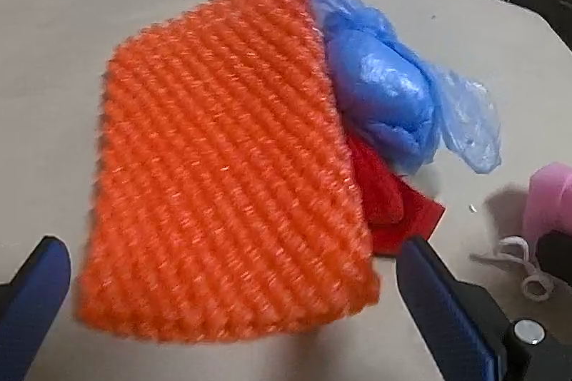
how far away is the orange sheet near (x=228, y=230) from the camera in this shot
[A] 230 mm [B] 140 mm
[B] 140 mm
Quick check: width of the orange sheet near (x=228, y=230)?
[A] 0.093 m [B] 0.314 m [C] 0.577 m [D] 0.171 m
[A] 0.093 m
